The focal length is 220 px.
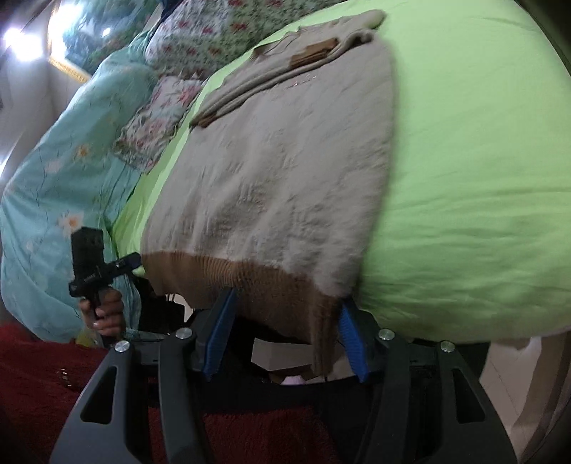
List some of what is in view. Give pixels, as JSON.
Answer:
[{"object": "red garment", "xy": [53, 374]}, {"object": "turquoise quilt", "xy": [64, 150]}, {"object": "sweater", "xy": [285, 160]}]

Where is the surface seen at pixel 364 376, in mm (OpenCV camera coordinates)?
(29, 50, 62)

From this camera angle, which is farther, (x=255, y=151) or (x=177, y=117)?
(x=177, y=117)

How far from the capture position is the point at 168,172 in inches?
18.24

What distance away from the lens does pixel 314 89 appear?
213mm

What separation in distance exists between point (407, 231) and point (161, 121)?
83.3 cm

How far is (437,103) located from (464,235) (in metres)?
0.08

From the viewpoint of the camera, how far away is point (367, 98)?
4.63 inches

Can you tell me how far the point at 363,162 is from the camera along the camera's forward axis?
0.10 meters

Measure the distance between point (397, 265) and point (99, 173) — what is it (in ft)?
2.79

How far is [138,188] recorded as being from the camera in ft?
2.04

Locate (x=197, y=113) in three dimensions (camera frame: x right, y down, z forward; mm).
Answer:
(-196, -282, 423)

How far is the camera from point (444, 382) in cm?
4.6

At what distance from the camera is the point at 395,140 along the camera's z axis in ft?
0.30

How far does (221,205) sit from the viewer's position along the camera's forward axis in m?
0.19

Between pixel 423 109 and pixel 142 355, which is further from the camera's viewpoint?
pixel 423 109

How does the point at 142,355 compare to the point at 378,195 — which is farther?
the point at 378,195

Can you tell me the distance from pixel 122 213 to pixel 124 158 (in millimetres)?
229
